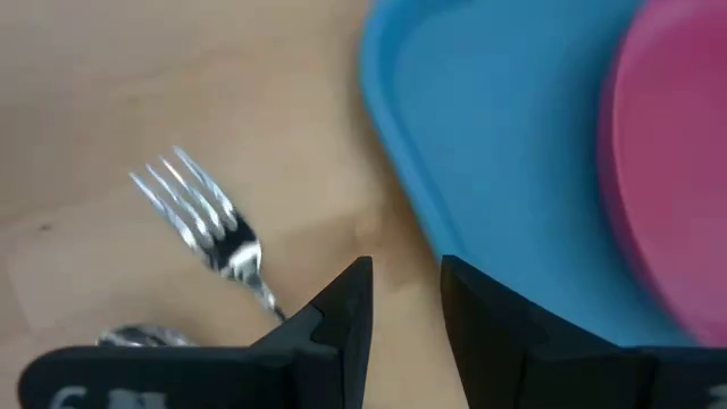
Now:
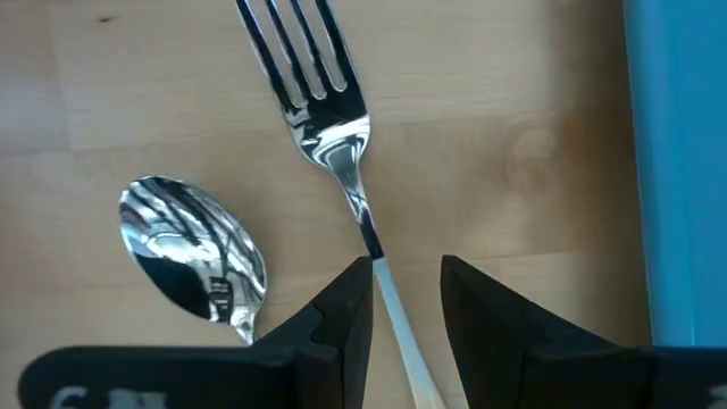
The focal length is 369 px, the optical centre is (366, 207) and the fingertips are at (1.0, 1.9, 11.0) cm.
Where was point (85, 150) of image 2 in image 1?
[43, 327]
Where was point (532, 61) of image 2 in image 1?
[349, 177]
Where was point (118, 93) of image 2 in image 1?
[66, 274]
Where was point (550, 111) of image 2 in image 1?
[371, 203]
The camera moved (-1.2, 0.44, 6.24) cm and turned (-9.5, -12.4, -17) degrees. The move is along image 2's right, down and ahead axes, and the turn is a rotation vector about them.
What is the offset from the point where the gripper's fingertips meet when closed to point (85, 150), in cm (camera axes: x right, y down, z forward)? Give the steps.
In image 1: (43, 327)
Lens distortion: small
Without the rotation = (43, 327) rotated by (9.5, 12.4, 17) degrees = (158, 179)
Shift in x = 158 - 85 = 73 px
Pixels from centre = 158 - 366 = -208 px
Depth = (focal length * move right - pixels from centre * move ahead) / shift = (369 * (-1.2) - (-208) * 6.24) / 73 = (-442.8 - (-1297.92)) / 73 = 855.12 / 73 = 11.7 cm
Right of the camera = (x - centre x) * depth / focal length = (85 - 366) * 11.7 / 369 = -8.9 cm
Down from the camera = (y - centre y) * depth / focal length = (150 - 207) * 11.7 / 369 = -1.8 cm
Offset = (right, down, depth) - fingertips = (-8.9, -1.8, 11.7) - (1.0, 1.9, 11.0) = (-9.9, -3.7, 0.7) cm
Between the fingers? no
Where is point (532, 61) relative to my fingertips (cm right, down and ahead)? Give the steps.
In image 1: (349, 177)
Lens distortion: small
Without the rotation = (349, 177) rotated by (9.5, 12.4, 17) degrees = (449, 122)
Shift in x = 449 - 532 = -83 px
Pixels from centre = 449 - 366 = 83 px
Depth = (focal length * move right - pixels from centre * move ahead) / shift = (369 * (-1.2) - 83 * 6.24) / (-83) = (-442.8 - 517.92) / (-83) = -960.72 / (-83) = 11.6 cm
Right of the camera = (x - centre x) * depth / focal length = (532 - 366) * 11.6 / 369 = 5.2 cm
Down from the camera = (y - centre y) * depth / focal length = (61 - 207) * 11.6 / 369 = -4.6 cm
Offset = (right, down, depth) - fingertips = (5.2, -4.6, 11.6) - (1.0, 1.9, 11.0) = (4.2, -6.5, 0.6) cm
Between the fingers? no
